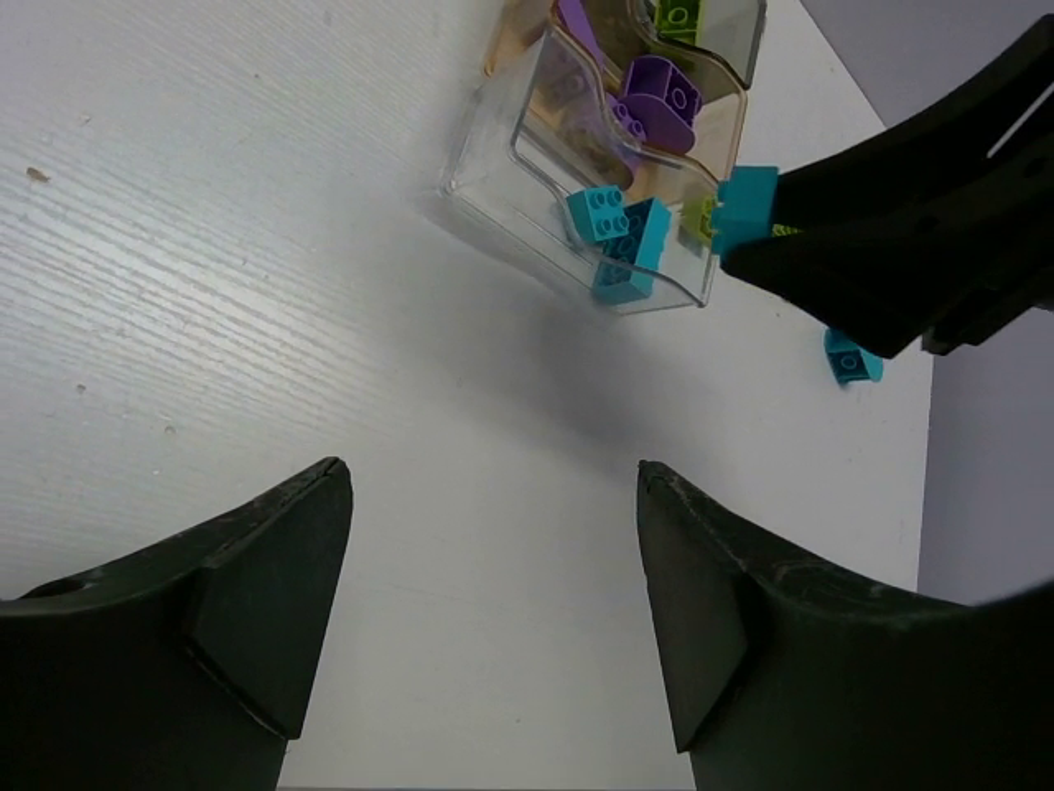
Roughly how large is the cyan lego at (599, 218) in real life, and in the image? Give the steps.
Real span: about 3.3 cm
Endpoints: (592, 187), (605, 242)
Span in the image = sqrt((605 - 592)^2 + (242 - 187)^2) = 57 px
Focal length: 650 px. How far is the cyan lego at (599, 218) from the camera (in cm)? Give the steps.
Depth = focal length * real span / span in the image = 650 * 3.3 / 57 = 37.6 cm
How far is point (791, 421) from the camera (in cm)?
56.5
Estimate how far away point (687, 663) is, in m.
0.104
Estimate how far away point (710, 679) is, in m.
0.092
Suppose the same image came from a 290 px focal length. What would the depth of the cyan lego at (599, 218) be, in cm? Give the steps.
Depth = focal length * real span / span in the image = 290 * 3.3 / 57 = 16.8 cm
